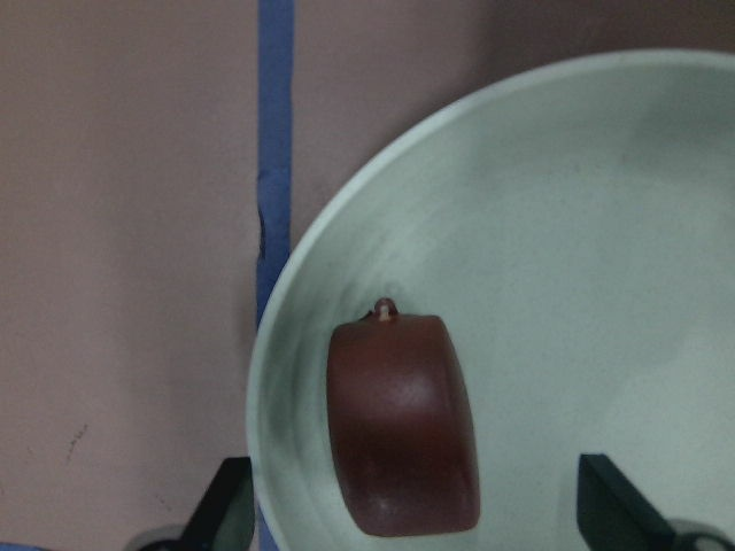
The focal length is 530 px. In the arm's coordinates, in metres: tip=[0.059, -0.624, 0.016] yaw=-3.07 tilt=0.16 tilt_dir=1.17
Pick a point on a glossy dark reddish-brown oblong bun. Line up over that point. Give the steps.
Glossy dark reddish-brown oblong bun: at (402, 435)
Where the gripper would land: (411, 467)
Gap right in the image ≈ -0.003 m
Gap up in the image ≈ 0.026 m
Image right, in the arm's axes = (cos(yaw), sin(yaw)) = (cos(-3.07), sin(-3.07)) = (-0.997, -0.072)
Image up, in the arm's axes = (-sin(yaw), cos(yaw)) = (0.072, -0.997)
Move = gap right · image right + gap up · image up = -0.003 · (-0.997, -0.072) + 0.026 · (0.072, -0.997) = (0.005, -0.026) m
New position = tip + move = (0.059, -0.624) + (0.005, -0.026) = (0.064, -0.650) m
Length of the move = √(0.005² + (-0.026)²) = 0.026 m
Lined up before moving (within 0.02 m)? 0.026 ≥ 0.02, so no
